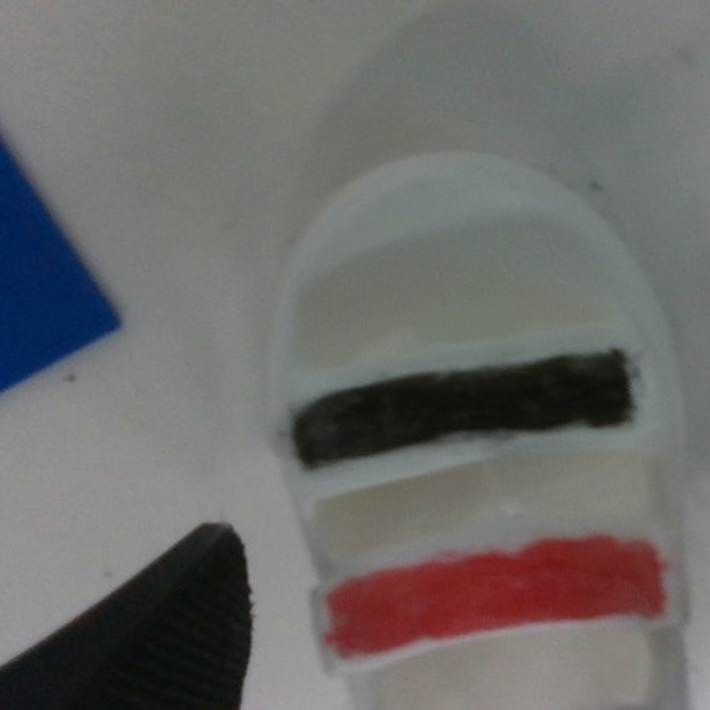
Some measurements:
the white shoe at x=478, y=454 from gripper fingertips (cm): 2.1
